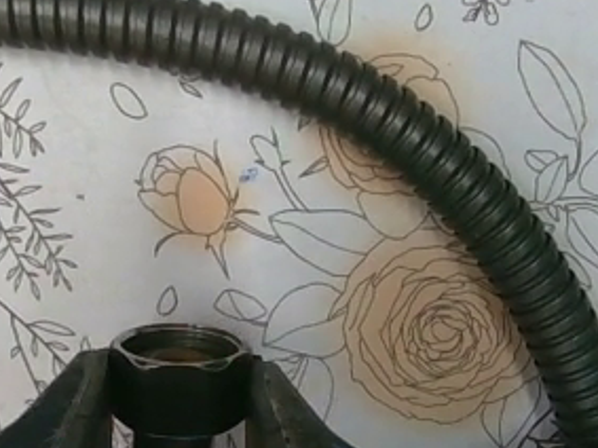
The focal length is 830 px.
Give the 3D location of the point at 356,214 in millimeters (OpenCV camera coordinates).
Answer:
(11, -2, 163)

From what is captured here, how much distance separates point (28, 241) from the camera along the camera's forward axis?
15.9 cm

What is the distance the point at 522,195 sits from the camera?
164 millimetres

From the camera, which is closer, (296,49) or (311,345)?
(296,49)

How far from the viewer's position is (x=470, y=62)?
0.160 metres

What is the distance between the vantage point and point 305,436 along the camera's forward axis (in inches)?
4.06

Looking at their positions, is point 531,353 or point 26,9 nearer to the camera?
point 26,9

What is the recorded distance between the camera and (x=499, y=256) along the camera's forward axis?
0.501 ft

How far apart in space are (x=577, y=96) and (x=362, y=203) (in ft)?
0.144

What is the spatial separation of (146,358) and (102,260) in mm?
27

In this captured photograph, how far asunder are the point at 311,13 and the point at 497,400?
0.084m

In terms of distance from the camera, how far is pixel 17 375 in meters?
0.163

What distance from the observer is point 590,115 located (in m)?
0.163

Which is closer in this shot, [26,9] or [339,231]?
[26,9]

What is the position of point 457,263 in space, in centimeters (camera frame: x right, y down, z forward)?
(3.0, 0.8, 16.5)

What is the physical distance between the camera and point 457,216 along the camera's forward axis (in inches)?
6.00

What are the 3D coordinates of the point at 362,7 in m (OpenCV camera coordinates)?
(0.011, -0.039, 0.157)

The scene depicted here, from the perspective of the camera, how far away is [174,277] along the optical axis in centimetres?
16.2

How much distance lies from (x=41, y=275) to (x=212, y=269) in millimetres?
34

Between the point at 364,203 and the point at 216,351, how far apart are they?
41 millimetres

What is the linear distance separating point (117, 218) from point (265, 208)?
0.029 m
